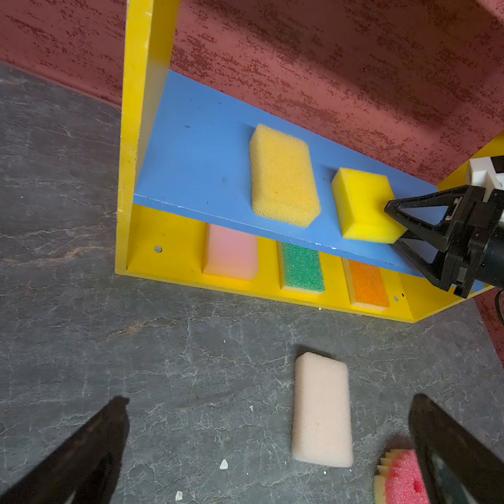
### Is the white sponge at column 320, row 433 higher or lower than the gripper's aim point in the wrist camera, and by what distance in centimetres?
24.1 centimeters down

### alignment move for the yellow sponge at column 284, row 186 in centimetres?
2.0 centimeters to the right, then 1.1 centimeters up

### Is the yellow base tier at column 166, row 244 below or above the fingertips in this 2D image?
above

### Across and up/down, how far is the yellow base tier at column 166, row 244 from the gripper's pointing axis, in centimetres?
13.3 centimeters to the left, then 7.7 centimeters down

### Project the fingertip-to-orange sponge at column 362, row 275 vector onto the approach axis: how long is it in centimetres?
~36.0 centimeters

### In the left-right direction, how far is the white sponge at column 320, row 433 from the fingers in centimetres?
6.3 centimeters to the right

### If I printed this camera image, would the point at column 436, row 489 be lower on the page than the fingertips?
yes

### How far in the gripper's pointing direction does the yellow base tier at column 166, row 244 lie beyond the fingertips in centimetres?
~28.6 centimeters

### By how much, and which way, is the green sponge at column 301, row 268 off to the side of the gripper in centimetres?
5.5 centimeters to the right

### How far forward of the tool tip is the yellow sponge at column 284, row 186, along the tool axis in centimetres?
~23.0 centimeters

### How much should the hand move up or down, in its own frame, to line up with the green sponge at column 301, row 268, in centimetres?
13.2 centimeters down

